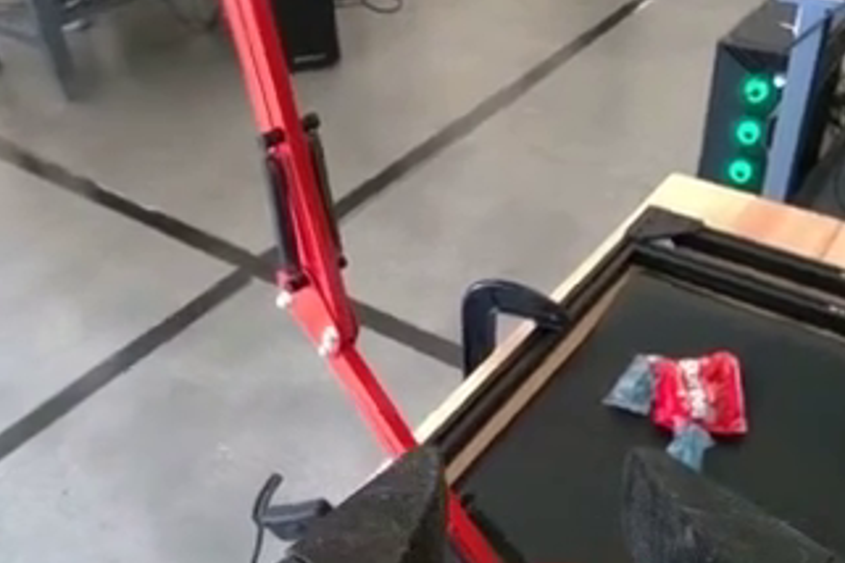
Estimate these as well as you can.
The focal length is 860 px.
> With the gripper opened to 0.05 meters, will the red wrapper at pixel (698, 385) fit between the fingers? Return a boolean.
false
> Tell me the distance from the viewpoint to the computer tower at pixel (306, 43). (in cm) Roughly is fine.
About 341 centimeters from the camera.
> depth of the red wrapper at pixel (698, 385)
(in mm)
688 millimeters or so.
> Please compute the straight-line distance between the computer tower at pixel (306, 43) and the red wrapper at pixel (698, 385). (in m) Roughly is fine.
The distance is about 3.10 meters.
